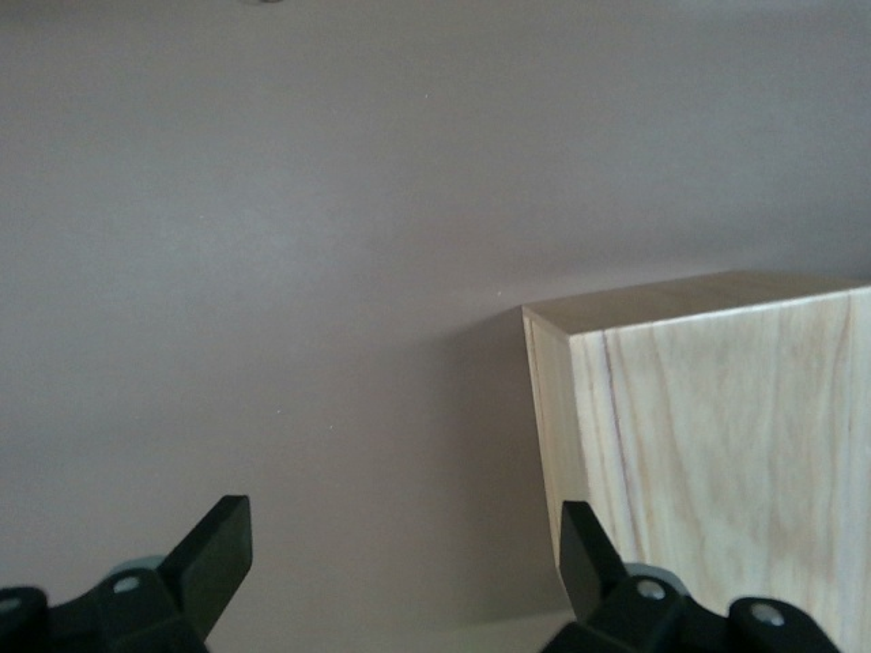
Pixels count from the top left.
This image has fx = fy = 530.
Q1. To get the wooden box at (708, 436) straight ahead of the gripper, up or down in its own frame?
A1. down

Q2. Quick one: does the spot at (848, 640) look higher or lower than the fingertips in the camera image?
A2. lower

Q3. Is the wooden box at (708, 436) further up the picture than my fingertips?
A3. yes

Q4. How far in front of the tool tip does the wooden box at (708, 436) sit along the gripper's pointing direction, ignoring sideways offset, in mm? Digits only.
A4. 264

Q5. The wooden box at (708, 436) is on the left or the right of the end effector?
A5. right

